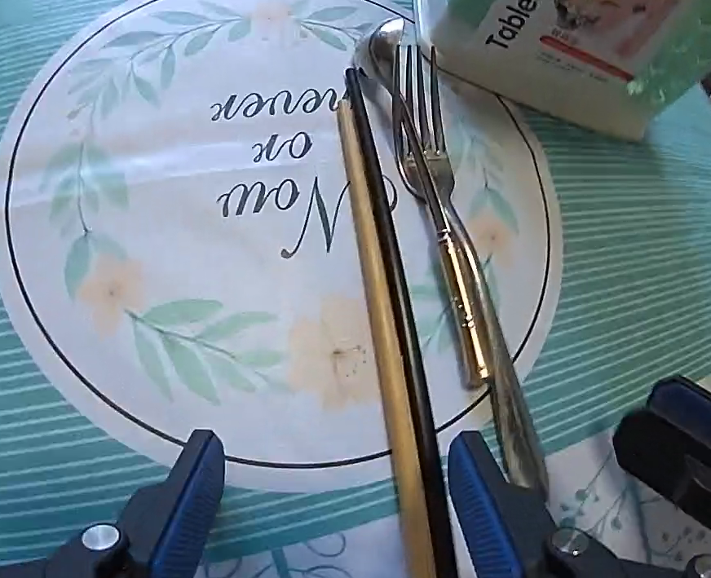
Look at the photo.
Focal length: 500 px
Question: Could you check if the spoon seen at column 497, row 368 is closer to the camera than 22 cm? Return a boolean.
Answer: True

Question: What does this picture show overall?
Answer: A gripper reaches over a table with a floral printed circle, where two long thin sticks lie beside metal cutlery and a plastic package.

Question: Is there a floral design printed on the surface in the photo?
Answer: Yes, there is.

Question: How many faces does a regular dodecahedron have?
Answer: Twelve faces

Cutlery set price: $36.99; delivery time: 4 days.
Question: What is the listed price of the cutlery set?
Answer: The cutlery set costs $36.99.

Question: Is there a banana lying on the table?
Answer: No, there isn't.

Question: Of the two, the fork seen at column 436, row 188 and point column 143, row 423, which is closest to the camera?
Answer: Point column 143, row 423.

